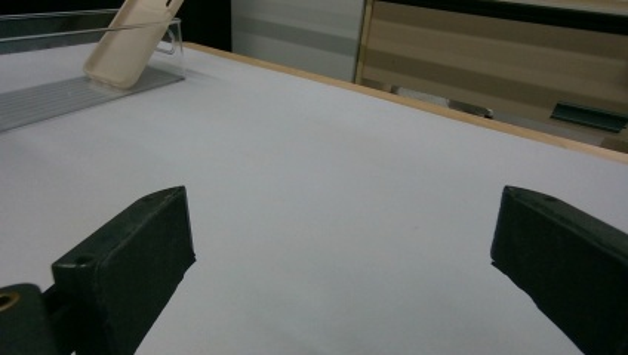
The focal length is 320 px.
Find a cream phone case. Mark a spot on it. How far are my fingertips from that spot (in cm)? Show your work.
Where the fingertips would meet: pixel (338, 196), depth ≈ 11.2 cm
Cream phone case: pixel (116, 62), depth ≈ 35.5 cm
Forward = object depth - fingertip depth = 35.5 - 11.2 = 24.3 cm
Right of the fingertips ≈ -22.7 cm
Down from the fingertips ≈ -13.4 cm
Straight-line distance = √(forward² + right² + down²) = √(24.3² + (-22.7)² + (-13.4)²) = 35.9 cm
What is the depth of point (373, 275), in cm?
18.4
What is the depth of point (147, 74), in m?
0.40
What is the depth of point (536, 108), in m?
1.23
